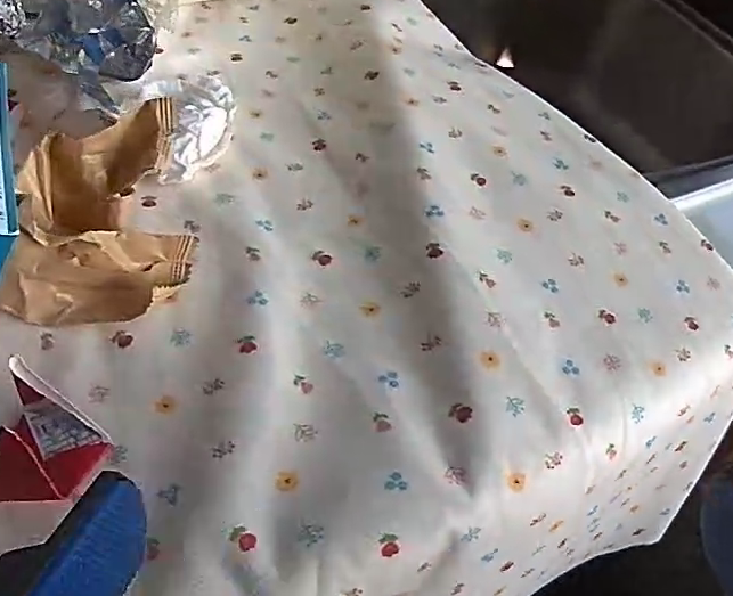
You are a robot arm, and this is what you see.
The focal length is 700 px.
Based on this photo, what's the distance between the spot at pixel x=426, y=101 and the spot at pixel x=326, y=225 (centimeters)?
9.2 centimeters
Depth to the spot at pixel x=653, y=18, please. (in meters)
0.577 meters
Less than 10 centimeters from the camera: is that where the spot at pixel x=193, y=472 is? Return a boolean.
false
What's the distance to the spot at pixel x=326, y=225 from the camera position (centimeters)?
28.4 centimeters
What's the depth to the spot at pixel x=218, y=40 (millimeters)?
364 millimeters
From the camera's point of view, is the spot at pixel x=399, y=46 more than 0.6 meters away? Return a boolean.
false
